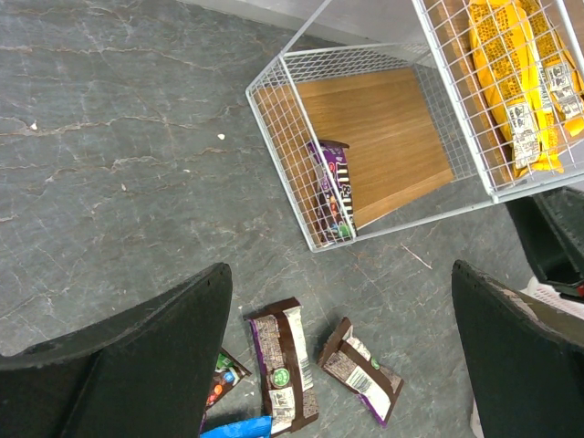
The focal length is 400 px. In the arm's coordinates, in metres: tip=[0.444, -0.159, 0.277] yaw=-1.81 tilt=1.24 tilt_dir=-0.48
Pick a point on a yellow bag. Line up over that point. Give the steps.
Yellow bag: pixel (504, 55)
Spot straight below the gripper: (169, 308)
Gap right in the image ≈ 0.118 m
Gap up in the image ≈ 0.144 m
Image right, in the arm's axes = (cos(yaw), sin(yaw)) = (cos(-1.81), sin(-1.81)) = (-0.237, -0.972)
Image up, in the arm's axes = (-sin(yaw), cos(yaw)) = (0.972, -0.237)
Move = gap right × image right + gap up × image up = 0.118 × (-0.237, -0.972) + 0.144 × (0.972, -0.237) = (0.112, -0.149) m
Goal = tip + move = (0.444, -0.159) + (0.112, -0.149) = (0.556, -0.308) m
Length of the move = √(0.112² + (-0.149)²) = 0.186 m
Lined up already (within 0.02 m)? 0.186 ≥ 0.02, so no
